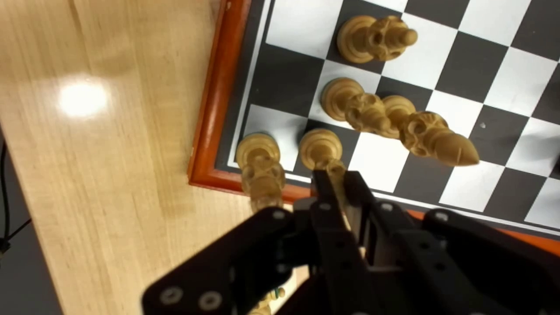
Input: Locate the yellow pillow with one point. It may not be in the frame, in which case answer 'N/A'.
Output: N/A
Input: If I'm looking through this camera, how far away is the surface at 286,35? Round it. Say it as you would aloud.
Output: twenty centimetres
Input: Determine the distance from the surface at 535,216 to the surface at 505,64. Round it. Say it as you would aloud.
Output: thirteen centimetres
